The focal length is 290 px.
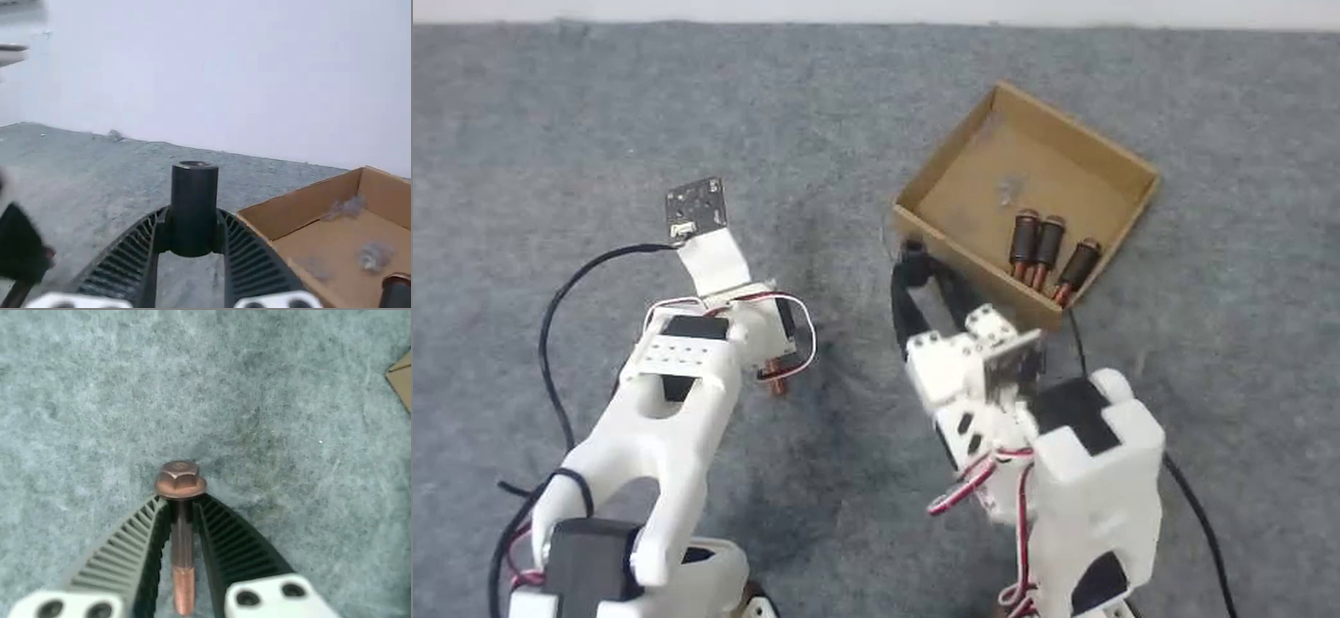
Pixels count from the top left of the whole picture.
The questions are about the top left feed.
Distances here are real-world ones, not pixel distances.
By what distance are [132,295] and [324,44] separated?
0.468 meters

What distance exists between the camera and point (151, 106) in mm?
626

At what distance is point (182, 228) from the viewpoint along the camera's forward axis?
0.118 m

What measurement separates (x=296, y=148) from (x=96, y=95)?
0.440 m

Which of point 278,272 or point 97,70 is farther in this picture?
point 97,70

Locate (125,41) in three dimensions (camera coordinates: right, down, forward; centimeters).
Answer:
(-15.4, -21.9, 57.8)

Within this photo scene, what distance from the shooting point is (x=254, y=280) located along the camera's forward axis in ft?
0.274

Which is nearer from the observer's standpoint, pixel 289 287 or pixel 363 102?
pixel 289 287

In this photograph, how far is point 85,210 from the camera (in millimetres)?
402

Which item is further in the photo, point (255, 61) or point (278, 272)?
point (255, 61)

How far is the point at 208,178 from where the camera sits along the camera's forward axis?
11.5 centimetres

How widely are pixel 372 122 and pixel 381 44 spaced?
0.117 metres

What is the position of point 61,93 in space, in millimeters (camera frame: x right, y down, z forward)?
(-330, -137, 681)

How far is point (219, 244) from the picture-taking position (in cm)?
11.8

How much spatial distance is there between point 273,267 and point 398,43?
0.465 metres

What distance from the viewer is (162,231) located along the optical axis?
0.367ft

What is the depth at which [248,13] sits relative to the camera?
0.473 m
